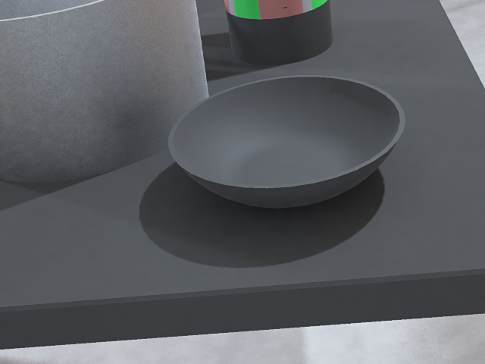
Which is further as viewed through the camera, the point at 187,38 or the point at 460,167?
the point at 187,38

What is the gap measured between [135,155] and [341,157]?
0.462 ft

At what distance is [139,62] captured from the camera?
52.5 centimetres

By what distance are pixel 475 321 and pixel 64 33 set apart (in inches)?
40.25

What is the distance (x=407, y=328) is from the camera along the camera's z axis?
4.386 feet

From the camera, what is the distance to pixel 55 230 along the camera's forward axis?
0.493 m

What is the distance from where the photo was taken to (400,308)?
1.390 feet

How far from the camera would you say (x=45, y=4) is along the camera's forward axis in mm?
674

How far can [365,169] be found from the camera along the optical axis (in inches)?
17.51

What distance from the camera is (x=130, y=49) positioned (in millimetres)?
518

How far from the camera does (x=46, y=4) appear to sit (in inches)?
26.56

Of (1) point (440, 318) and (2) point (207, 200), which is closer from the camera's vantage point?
(2) point (207, 200)

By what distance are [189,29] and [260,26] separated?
0.101 meters

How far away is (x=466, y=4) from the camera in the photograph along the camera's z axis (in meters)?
2.544

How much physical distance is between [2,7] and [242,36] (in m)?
0.196

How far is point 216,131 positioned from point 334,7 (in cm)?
28.1

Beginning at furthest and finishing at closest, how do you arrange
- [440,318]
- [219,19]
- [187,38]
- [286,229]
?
[440,318] > [219,19] > [187,38] > [286,229]

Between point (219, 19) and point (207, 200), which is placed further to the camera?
point (219, 19)

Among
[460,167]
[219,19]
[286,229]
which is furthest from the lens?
[219,19]

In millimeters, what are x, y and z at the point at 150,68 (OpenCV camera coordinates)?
(-61, -75, 533)

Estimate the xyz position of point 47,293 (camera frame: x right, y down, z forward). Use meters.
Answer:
(-0.106, 0.060, 0.441)

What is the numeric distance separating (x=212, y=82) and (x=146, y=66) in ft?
0.419

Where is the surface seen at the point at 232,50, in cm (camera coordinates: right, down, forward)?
(-0.9, -11.3, 69.4)
